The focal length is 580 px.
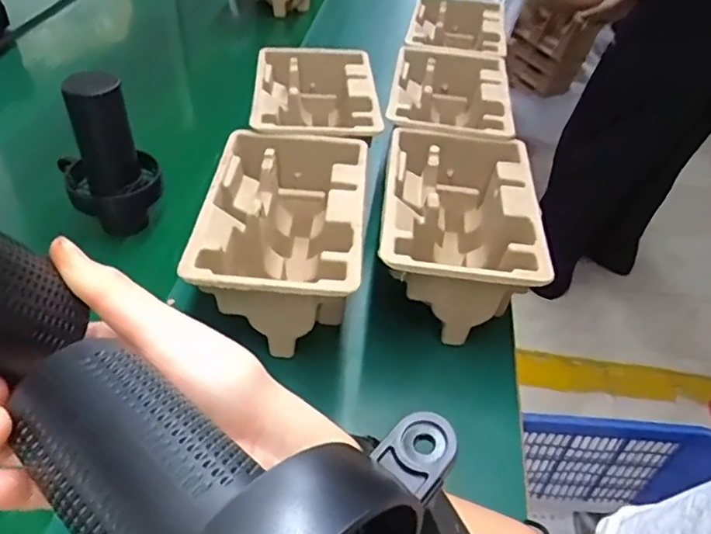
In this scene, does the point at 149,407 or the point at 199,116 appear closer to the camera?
the point at 149,407

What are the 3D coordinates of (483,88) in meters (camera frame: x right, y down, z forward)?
(0.154, -0.215, 0.695)

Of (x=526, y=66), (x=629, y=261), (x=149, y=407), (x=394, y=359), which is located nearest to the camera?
(x=149, y=407)

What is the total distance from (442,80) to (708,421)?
1046 mm

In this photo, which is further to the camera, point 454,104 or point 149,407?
point 454,104

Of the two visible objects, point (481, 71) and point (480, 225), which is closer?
point (480, 225)

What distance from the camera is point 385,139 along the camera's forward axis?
1.993 feet

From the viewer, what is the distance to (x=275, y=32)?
1151 mm

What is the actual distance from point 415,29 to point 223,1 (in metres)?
1.341

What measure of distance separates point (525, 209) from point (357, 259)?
172 mm

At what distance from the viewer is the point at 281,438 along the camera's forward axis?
0.250 m

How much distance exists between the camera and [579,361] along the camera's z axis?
1371 mm

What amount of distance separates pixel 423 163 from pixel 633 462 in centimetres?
76.1

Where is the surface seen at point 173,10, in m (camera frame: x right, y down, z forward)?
(-0.497, -0.700, 1.573)

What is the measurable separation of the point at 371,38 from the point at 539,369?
2.854 ft

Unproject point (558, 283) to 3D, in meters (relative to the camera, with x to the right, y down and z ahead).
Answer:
(0.599, 0.049, 1.700)

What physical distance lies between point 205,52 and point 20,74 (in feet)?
2.429

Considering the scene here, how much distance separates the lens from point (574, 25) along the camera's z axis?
4.188 ft

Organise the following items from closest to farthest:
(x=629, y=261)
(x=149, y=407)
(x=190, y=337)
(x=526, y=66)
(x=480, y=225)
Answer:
1. (x=149, y=407)
2. (x=190, y=337)
3. (x=480, y=225)
4. (x=526, y=66)
5. (x=629, y=261)

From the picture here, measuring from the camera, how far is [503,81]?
2.270 ft

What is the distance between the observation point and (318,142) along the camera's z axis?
1.969ft

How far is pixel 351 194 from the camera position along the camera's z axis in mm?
534

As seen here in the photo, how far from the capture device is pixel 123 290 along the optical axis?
0.241 metres
